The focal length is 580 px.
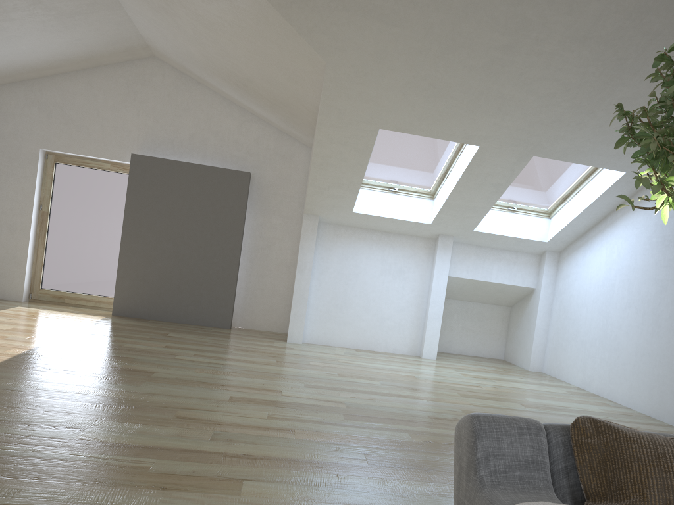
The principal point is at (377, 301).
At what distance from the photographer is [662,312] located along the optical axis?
5894 millimetres

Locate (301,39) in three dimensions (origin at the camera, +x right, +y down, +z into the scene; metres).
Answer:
(-0.63, -2.15, 4.80)

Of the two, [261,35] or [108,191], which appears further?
[108,191]

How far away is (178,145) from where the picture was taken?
837 centimetres

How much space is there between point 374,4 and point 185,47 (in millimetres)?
3476

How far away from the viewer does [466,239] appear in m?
8.07

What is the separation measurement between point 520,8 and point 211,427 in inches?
144

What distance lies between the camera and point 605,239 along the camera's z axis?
7.11 meters

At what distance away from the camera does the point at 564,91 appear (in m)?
5.12

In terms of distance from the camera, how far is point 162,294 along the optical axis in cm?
815

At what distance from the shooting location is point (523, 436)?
1.48 meters

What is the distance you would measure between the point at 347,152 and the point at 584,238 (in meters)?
3.40

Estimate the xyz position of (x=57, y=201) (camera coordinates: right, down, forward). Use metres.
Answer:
(-4.58, -1.43, 8.37)

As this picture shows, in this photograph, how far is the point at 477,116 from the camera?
5.52 m

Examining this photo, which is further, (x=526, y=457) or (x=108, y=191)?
(x=108, y=191)

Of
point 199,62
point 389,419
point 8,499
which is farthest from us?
point 199,62

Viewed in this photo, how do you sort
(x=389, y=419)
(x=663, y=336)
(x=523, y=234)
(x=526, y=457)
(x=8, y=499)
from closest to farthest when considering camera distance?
(x=526, y=457) → (x=8, y=499) → (x=389, y=419) → (x=663, y=336) → (x=523, y=234)

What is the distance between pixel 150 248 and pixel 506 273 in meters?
5.00

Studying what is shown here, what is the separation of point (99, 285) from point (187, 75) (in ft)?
10.8

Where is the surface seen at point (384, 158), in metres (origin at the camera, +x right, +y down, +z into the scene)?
(0.08, -1.71, 7.01)

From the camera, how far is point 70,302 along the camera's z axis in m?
8.45

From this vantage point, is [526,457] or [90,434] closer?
[526,457]

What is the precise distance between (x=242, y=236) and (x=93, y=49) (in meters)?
3.03
